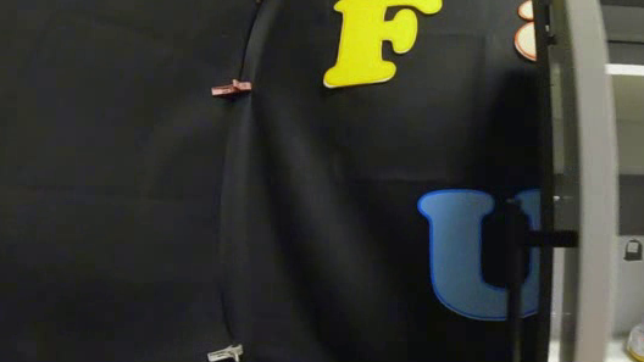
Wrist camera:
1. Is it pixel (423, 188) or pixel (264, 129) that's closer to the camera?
pixel (423, 188)
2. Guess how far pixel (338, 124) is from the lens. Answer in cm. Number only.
92.5
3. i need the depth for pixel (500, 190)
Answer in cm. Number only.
73.4
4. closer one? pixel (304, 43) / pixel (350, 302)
pixel (350, 302)
